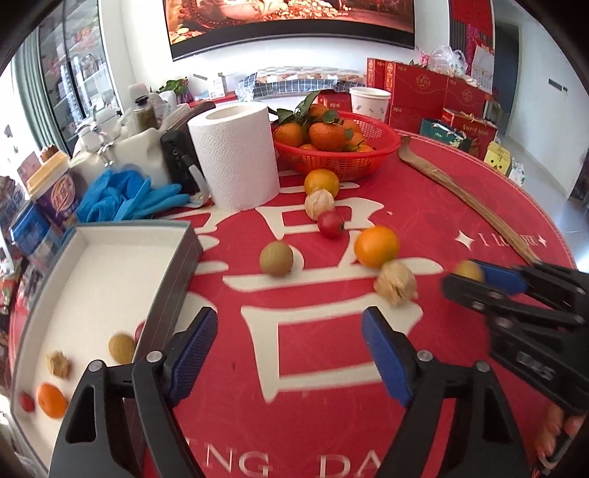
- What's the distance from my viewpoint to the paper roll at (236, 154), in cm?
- Roughly 18.6 cm from the viewpoint.
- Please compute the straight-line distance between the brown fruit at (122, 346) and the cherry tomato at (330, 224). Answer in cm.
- Just about 19.0 cm.
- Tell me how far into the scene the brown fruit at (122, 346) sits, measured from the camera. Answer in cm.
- Estimated at 11.7 cm.
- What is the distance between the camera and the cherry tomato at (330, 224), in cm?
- That's 18.6 cm.
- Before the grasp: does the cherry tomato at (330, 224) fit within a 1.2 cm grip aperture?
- Nope.
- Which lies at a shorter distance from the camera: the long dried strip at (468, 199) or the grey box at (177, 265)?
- Should be the grey box.
